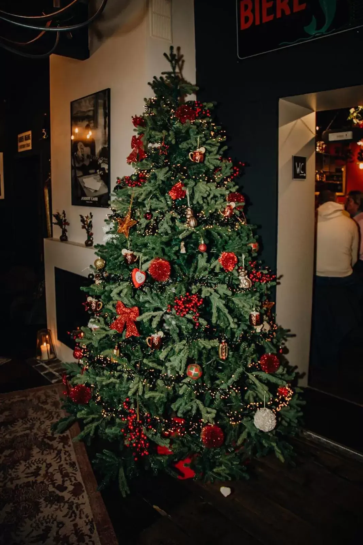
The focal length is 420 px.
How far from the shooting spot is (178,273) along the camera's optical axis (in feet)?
8.95

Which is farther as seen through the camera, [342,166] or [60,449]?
[342,166]

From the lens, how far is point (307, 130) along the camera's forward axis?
136 inches

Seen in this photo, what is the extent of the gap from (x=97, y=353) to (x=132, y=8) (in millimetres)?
2785

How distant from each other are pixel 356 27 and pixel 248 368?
2263 mm

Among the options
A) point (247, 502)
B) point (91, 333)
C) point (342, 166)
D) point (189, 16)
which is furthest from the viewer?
point (342, 166)

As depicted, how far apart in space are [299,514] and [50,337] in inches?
132

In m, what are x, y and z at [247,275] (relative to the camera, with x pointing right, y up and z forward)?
(0.45, -0.02, 2.85)

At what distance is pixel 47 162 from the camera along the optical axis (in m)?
5.46

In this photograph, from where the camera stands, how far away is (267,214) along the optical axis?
3.27 meters

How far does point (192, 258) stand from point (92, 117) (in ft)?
6.21

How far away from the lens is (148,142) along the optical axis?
9.66ft

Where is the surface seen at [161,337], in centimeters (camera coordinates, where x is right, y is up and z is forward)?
(-13, -42, 271)

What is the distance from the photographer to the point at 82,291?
427 cm

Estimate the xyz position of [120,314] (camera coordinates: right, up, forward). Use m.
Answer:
(-0.40, -0.28, 2.74)

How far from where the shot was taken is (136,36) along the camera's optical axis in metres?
3.38

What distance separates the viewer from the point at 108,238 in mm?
3215

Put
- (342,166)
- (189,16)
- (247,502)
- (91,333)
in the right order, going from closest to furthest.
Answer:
(247,502)
(91,333)
(189,16)
(342,166)

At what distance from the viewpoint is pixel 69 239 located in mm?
4586

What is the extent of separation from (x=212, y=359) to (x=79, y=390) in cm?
99

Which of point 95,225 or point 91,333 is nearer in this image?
point 91,333

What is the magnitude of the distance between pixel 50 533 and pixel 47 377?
7.16 ft

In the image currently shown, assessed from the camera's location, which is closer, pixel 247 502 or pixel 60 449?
pixel 247 502
